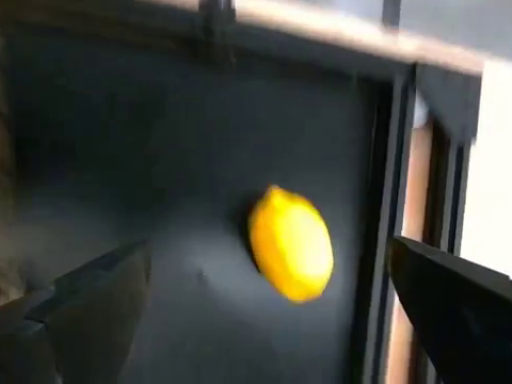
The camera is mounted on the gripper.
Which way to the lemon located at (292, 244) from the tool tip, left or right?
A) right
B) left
A)
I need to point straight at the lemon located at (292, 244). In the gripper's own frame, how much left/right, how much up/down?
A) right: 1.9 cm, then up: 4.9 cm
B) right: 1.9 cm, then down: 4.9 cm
B)
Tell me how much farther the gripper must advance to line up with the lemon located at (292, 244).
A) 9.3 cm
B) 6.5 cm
A)
